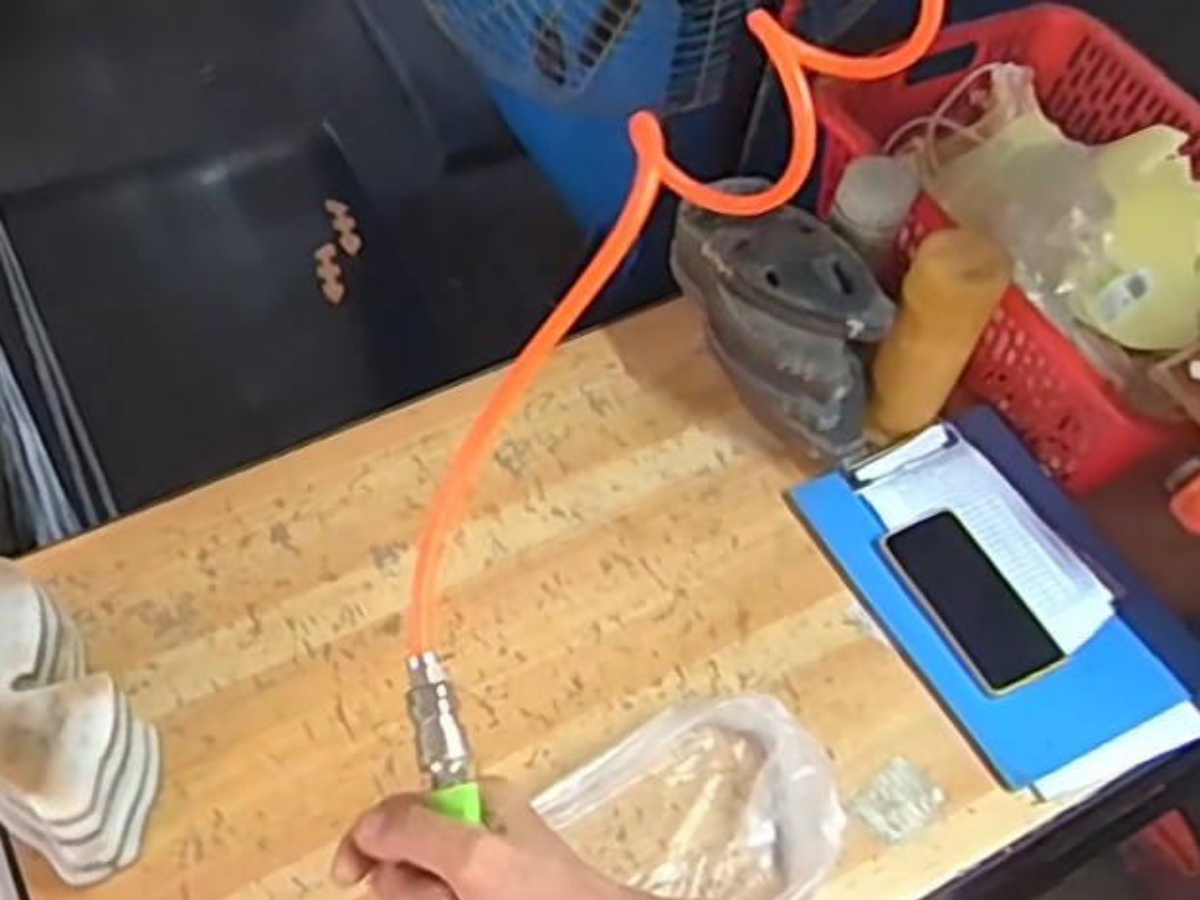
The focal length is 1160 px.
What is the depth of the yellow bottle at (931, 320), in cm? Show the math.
Endpoints: (982, 232), (874, 431)
Physical size ~ 20.6 cm
Size in pixels = sqrt((982 - 874)**2 + (431 - 232)**2) = 226 px
Depth = focal length * physical size / size in pixels = 1160 * 20.6 / 226 = 105.7 cm
